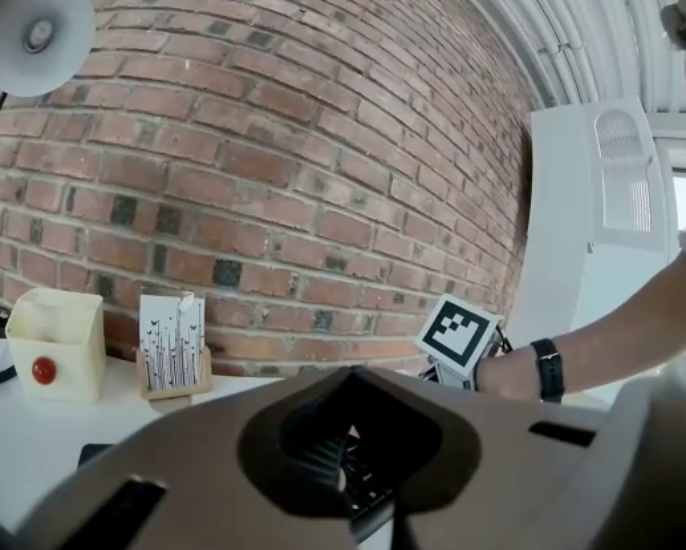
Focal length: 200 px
Question: distance the spot at x=205, y=316 and the brick wall near x=255, y=172
Report lengths in mm. A rough figure will do.
Answer: 236mm.

Question: What is the true 3D distance from the spot at x=492, y=344 to the spot at x=295, y=140? Report lengths in mm. A rough figure will do.
Answer: 395mm.

Question: How far does the brick wall near x=255, y=172 lie from the point of view of this shot? Report lengths in mm. A rough figure will do.
Answer: 271mm.

Question: From where this photo was taken, how far away is the spot at x=295, y=140? Report lengths in mm. A rough figure will do.
Answer: 284mm.

Question: In terms of distance to the camera, which is greater: the spot at x=492, y=344 or the spot at x=405, y=170?
Answer: The spot at x=405, y=170.

Question: Estimate the real-world distance between the spot at x=410, y=102 and the spot at x=260, y=97. Report lengths in mm. A rough figure will do.
Answer: 331mm.

Question: Which lies at the greater depth: the spot at x=260, y=97 or the spot at x=522, y=323?
Answer: The spot at x=522, y=323.

Question: How far back from the lens is the spot at x=410, y=102? Report lengths in mm. A rough figure will do.
Answer: 361mm.

